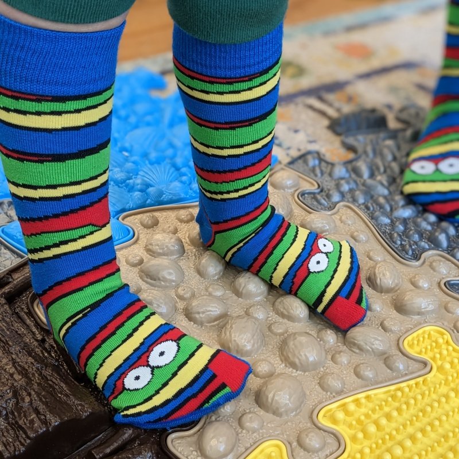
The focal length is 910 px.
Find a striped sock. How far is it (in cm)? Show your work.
Pixel: (244, 174)
Endpoints: (178, 27), (341, 327)
Span in pixels = sqrt((341 - 178)^2 + (327 - 27)^2) = 341 px
True span: about 28.2 cm
Distance = focal length * true span / span in pixels = 910 * 28.2 / 341 = 75.3 cm
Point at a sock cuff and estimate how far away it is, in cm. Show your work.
Pixel: (227, 54)
Endpoints: (174, 54), (281, 52)
Span in pixels = sqrt((281 - 174)^2 + (54 - 52)^2) = 107 px
True span: about 8.2 cm
Distance = focal length * true span / span in pixels = 910 * 8.2 / 107 = 69.7 cm
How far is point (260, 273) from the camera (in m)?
0.789
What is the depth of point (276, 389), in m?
0.699
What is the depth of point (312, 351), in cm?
73.1
